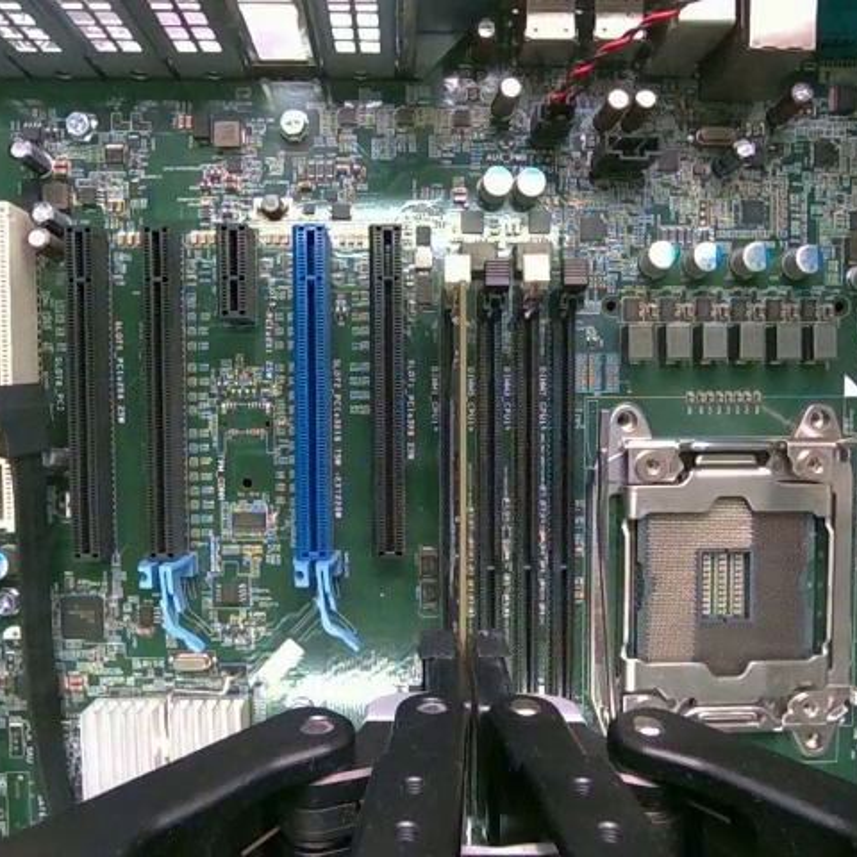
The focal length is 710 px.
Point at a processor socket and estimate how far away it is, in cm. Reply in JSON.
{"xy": [720, 579], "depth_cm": 20.0}
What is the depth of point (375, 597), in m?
0.201
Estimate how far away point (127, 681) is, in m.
0.200
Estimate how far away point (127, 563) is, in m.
0.199
